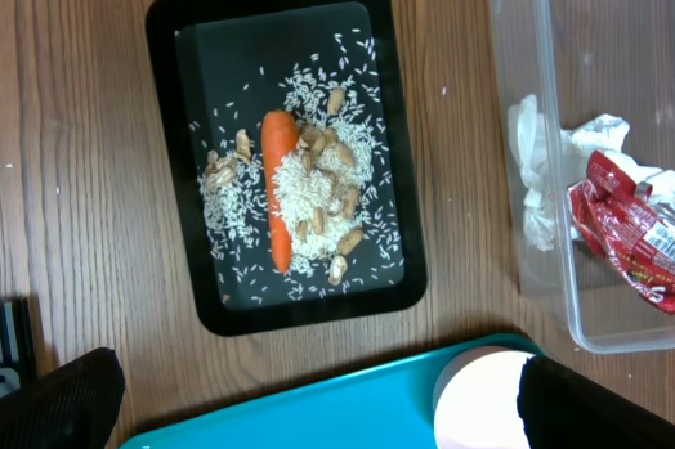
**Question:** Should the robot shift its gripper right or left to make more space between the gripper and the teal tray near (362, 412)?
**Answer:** left

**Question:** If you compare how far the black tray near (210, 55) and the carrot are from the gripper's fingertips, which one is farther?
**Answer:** the black tray

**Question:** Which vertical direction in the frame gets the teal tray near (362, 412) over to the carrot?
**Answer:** up

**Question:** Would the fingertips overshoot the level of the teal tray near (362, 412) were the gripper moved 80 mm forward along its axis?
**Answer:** no

